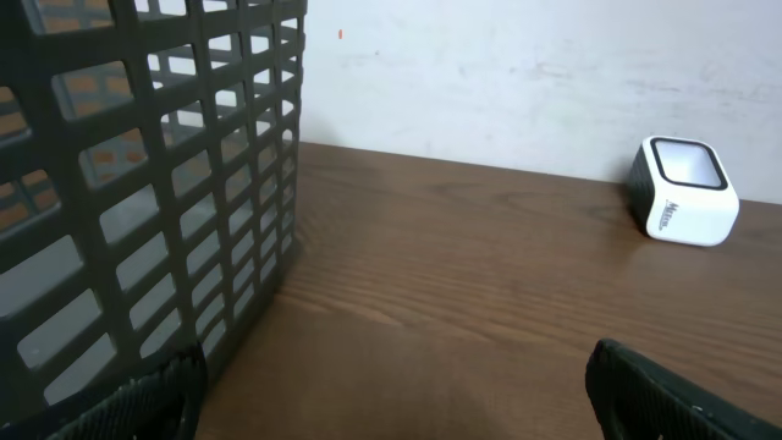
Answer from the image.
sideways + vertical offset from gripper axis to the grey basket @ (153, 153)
left by 0.089m / up by 0.030m
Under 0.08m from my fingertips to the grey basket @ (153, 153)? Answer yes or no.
no
